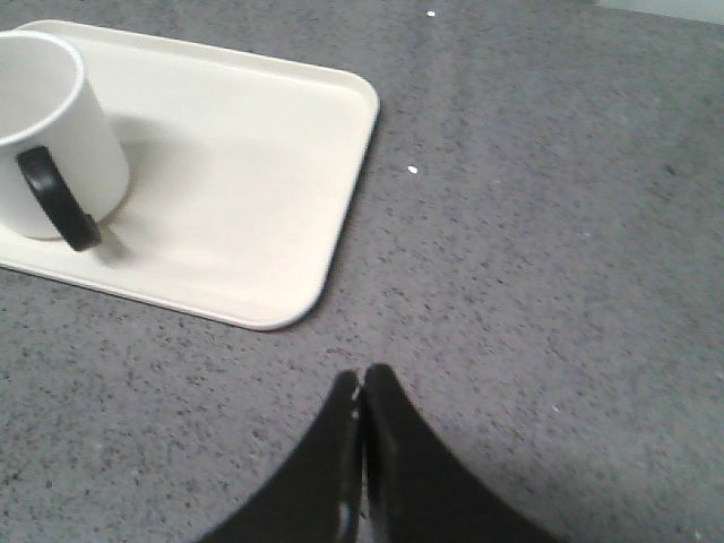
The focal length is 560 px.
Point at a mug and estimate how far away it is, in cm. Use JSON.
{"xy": [63, 164], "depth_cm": 30.0}
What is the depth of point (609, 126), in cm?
41.7
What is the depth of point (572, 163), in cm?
39.6
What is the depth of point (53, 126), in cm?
28.3
